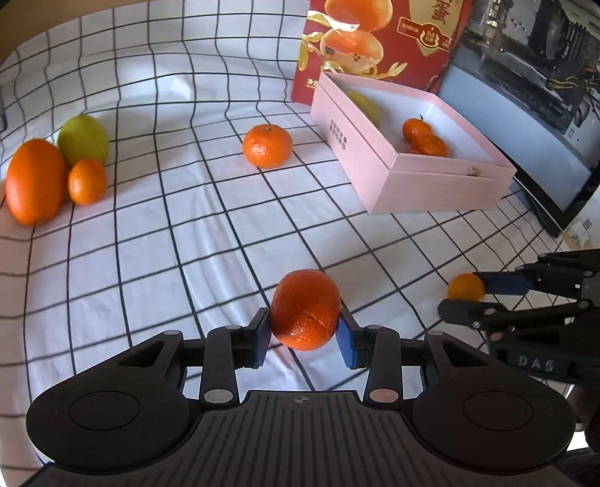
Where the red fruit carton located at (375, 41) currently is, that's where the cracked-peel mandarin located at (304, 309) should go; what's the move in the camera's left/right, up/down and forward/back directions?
9.8 centimeters to the right, then 30.2 centimeters up, then 16.4 centimeters forward
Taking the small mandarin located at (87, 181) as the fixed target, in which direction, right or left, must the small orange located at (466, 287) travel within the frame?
left
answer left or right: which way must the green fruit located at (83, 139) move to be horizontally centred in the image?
right
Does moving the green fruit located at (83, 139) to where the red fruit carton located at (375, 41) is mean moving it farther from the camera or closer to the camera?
farther
